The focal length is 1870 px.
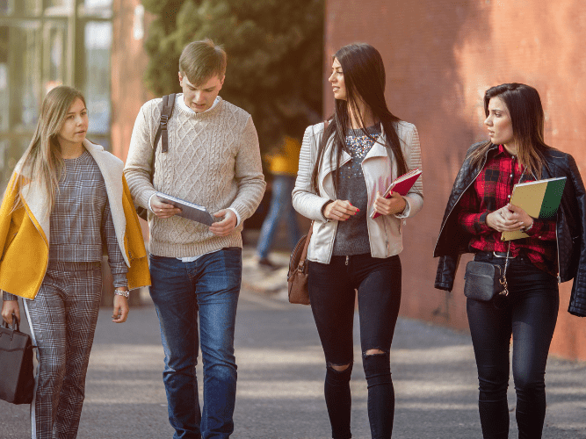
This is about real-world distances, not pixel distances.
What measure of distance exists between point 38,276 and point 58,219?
29 cm

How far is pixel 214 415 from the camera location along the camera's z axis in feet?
27.5

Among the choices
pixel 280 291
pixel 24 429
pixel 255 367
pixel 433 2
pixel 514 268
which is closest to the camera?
pixel 514 268

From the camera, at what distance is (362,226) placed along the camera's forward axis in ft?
27.4

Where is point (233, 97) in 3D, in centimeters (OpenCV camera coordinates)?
(-72, -147, 2250)

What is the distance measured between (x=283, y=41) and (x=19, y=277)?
1460cm

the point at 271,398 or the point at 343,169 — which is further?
the point at 271,398

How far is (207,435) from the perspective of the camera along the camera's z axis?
27.5 feet

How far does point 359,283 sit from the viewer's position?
8377 mm

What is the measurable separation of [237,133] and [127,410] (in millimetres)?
2885

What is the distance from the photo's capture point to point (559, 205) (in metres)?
7.82

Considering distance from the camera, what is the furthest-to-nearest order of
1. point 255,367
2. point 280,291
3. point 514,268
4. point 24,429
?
point 280,291 > point 255,367 > point 24,429 > point 514,268

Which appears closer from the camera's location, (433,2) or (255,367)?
(255,367)

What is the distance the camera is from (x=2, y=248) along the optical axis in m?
8.03

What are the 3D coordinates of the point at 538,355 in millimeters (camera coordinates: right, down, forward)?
(1033, 570, 7855)

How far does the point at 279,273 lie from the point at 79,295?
12.9 m

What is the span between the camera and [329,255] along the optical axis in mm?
8300

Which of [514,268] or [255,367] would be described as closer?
[514,268]

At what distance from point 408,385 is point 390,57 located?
509cm

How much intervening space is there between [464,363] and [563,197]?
5.71m

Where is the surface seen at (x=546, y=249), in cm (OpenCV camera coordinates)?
(109, 13, 804)

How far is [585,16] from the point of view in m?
12.8

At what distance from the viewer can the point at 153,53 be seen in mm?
23619
